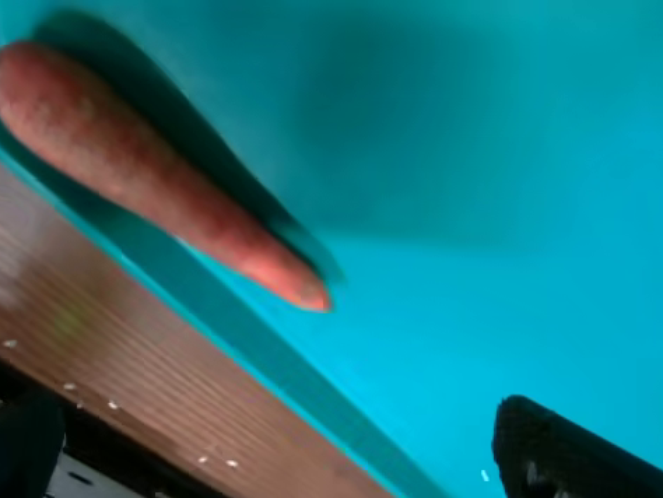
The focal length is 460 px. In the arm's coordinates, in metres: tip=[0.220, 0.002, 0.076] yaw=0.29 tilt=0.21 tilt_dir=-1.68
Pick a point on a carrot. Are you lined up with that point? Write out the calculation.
Carrot: pixel (59, 107)
Spot straight below the gripper: (296, 215)
Offset right in the image ≈ -0.062 m
Offset up in the image ≈ 0.044 m
Image right, in the arm's axes = (cos(yaw), sin(yaw)) = (cos(0.29), sin(0.29)) = (0.958, 0.286)
Image up, in the arm's axes = (-sin(yaw), cos(yaw)) = (-0.286, 0.958)
Move = offset right × image right + offset up × image up = -0.062 × (0.958, 0.286) + 0.044 × (-0.286, 0.958) = (-0.072, 0.024) m
Target = tip + move = (0.220, 0.002) + (-0.072, 0.024) = (0.148, 0.026) m
Distance to move = √((-0.072)² + 0.024²) = 0.076 m
Lined up (within 0.02 m)? 0.076 ≥ 0.02, so no
